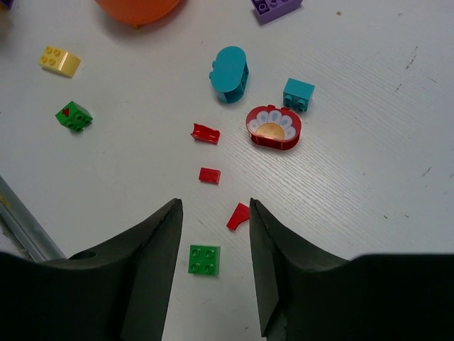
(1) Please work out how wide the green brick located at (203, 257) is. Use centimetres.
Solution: 3.4
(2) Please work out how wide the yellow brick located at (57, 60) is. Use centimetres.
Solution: 3.6
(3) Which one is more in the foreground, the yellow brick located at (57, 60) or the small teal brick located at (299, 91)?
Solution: small teal brick
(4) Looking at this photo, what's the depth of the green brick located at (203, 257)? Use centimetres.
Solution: 31.4
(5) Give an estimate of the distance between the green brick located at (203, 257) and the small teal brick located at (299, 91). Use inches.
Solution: 8.6
